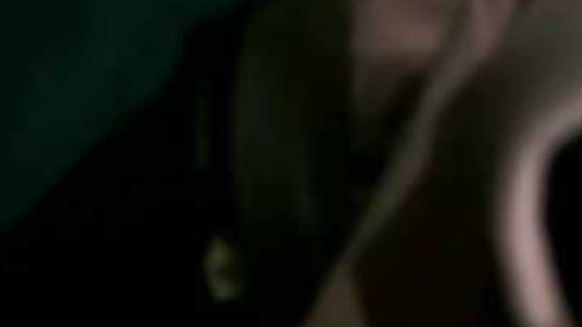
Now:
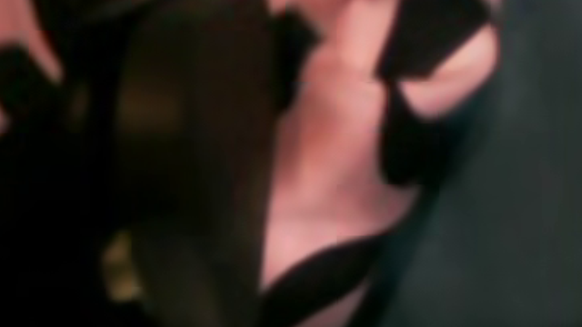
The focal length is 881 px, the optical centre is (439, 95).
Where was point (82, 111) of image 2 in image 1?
moved
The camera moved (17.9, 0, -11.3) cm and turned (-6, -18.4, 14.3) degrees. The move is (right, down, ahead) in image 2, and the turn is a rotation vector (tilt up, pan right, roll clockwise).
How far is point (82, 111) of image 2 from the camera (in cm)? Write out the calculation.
Same point in image 1: it moved, so can't triangulate
Depth ≈ 8.2 cm
